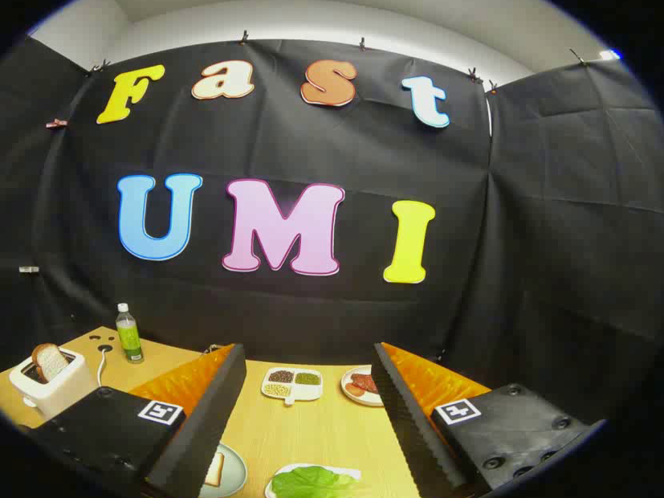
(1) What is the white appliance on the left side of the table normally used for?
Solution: It is normally used for toasting slices of bread.
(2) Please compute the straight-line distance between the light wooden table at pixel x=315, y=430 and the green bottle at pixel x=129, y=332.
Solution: Approx. 22.6 inches
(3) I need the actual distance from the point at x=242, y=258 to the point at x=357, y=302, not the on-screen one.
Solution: Approx. 15.7 inches
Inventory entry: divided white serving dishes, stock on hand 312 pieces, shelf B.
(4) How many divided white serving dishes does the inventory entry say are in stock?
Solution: 312 pieces
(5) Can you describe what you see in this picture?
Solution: My two gripper fingers reach over a wooden table set with food, a bottle and a toaster, in front of a black curtain with colourful letters on it.
